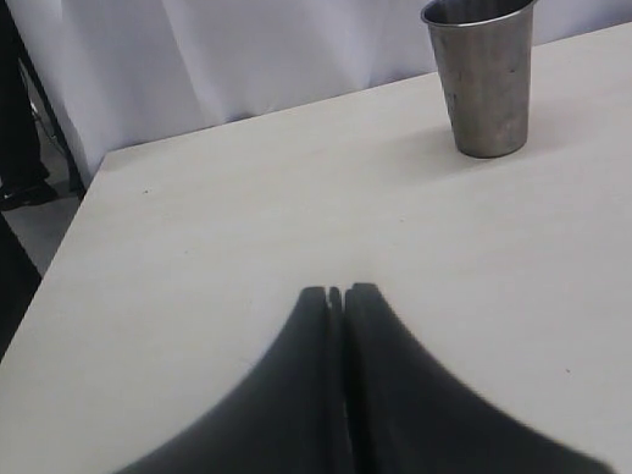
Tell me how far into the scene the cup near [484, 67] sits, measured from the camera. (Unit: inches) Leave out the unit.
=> 17.6
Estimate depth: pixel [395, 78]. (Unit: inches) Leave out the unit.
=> 26.7
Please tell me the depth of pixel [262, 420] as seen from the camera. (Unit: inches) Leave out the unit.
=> 2.8
